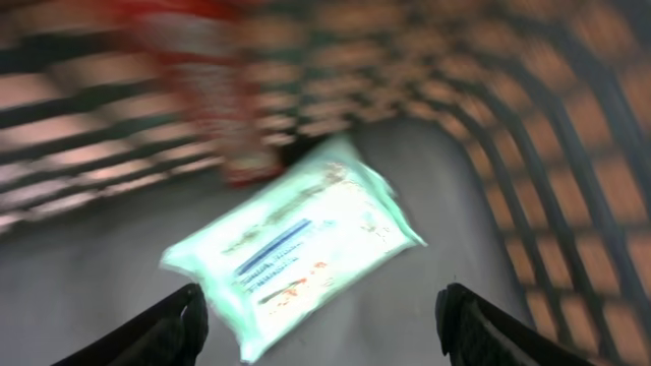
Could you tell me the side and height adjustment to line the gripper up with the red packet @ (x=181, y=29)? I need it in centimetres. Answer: 3.7 centimetres left and 7.1 centimetres up should do it.
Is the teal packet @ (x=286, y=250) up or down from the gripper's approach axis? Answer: For pointing at the teal packet @ (x=286, y=250), the required vertical shift in gripper coordinates is down.
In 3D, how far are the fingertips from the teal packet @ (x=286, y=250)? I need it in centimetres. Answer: Estimated at 8.7 centimetres.
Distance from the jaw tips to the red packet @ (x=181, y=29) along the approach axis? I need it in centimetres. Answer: 2.5 centimetres or so.
